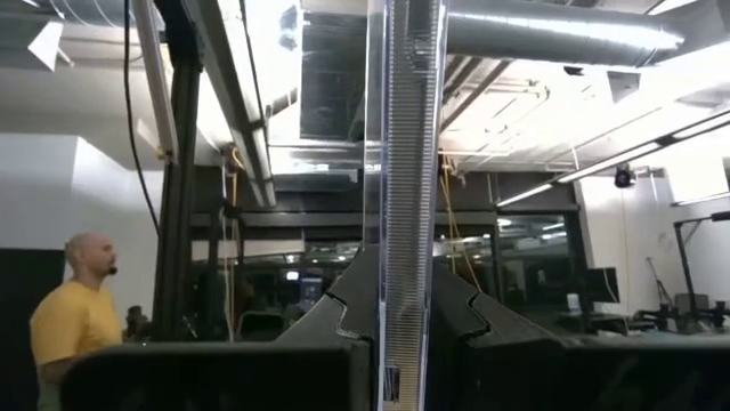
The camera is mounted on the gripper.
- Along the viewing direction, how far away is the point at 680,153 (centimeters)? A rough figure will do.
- 431 cm
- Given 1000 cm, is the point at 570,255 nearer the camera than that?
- yes
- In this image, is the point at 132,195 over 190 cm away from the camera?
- yes
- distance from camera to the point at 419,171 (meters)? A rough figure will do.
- 0.07 m
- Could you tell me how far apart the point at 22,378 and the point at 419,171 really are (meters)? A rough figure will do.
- 3.14 m
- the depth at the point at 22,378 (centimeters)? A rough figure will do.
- 221 cm
